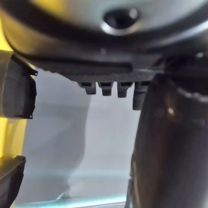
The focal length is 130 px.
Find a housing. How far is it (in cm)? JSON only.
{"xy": [4, 84], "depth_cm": 22.6}
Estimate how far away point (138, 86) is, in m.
0.112
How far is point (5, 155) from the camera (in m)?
0.360
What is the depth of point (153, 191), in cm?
6.1
